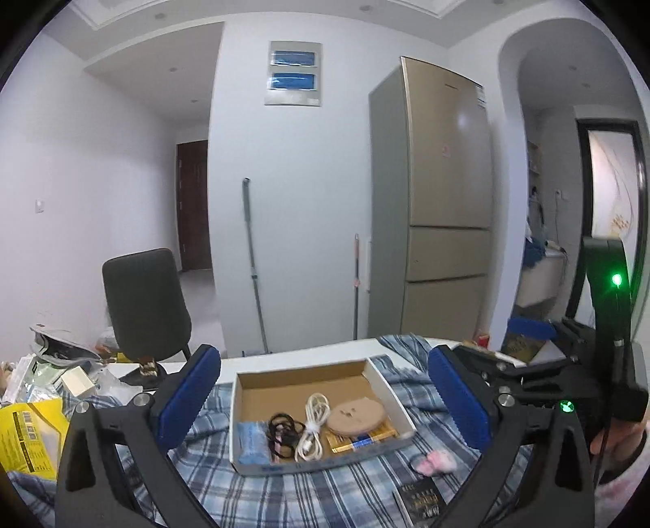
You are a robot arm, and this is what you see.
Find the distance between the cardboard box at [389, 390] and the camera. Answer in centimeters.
35.6
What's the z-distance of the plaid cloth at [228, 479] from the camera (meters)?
0.225
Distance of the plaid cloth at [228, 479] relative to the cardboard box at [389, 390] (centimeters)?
27.7
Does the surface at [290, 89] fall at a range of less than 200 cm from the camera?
yes
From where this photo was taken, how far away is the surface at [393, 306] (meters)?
1.260
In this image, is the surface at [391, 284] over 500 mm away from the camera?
yes
